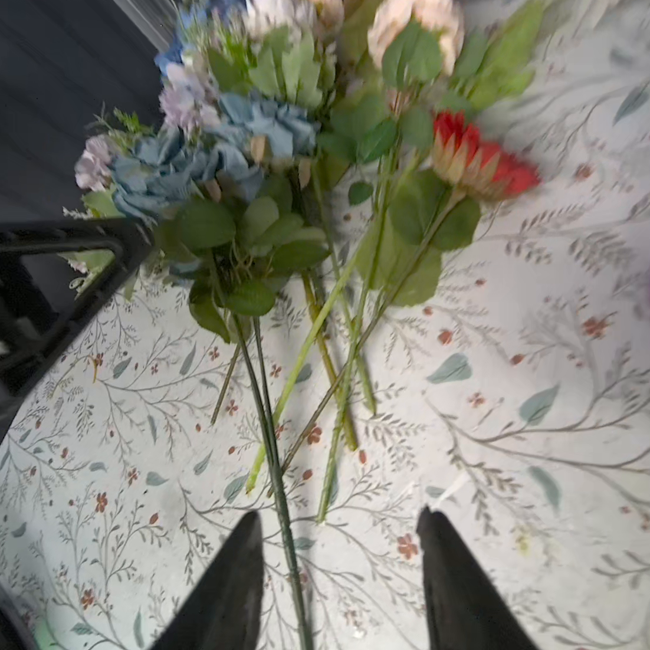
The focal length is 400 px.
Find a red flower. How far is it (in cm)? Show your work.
Pixel: (474, 163)
Endpoints: (434, 133), (518, 194)
Size in the image = sqrt((518 - 434)^2 + (194 - 133)^2) = 104 px
Physical size: about 7.2 cm
Distance = focal length * physical size / size in the image = 400 * 7.2 / 104 = 27.7 cm
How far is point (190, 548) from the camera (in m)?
0.341
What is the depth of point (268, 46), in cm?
33.7
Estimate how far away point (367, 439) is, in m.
0.302
